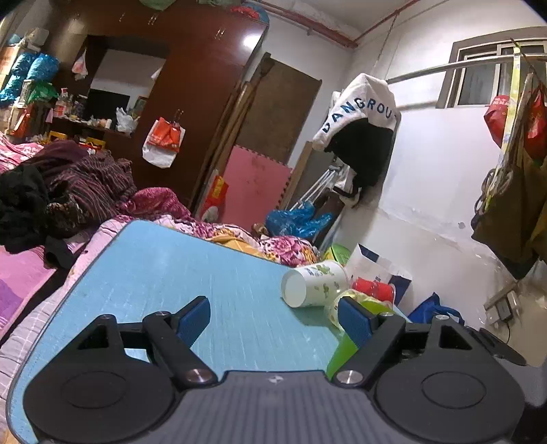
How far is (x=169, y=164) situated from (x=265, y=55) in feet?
5.620

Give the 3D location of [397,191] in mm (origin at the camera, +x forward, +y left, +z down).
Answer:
(1188, -647, -271)

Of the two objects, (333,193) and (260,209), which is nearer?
(333,193)

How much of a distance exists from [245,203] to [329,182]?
119.9 cm

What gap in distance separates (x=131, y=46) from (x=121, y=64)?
323 mm

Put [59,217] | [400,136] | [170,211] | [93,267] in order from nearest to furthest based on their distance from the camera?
[93,267]
[59,217]
[170,211]
[400,136]

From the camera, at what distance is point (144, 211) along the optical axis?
1.014 m

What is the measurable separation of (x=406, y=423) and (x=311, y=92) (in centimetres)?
317.5

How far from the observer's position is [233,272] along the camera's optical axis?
0.349 m

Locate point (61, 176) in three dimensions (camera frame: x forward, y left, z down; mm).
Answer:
(662, 767, -248)

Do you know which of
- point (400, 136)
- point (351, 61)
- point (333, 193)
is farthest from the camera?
point (351, 61)

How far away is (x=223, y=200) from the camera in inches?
103.38

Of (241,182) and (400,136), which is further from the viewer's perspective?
(241,182)

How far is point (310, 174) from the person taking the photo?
106.83 inches

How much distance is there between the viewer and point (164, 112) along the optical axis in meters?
1.950

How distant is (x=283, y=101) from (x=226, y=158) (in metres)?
0.959

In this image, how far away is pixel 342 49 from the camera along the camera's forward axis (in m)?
2.434

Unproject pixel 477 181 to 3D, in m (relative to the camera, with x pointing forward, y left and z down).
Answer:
(0.716, -0.783, -0.239)

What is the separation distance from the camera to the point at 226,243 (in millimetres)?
1038

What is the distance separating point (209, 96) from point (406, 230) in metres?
1.968

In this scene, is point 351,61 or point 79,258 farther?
point 351,61

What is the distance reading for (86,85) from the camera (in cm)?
192.8

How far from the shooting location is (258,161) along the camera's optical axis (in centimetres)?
268.3
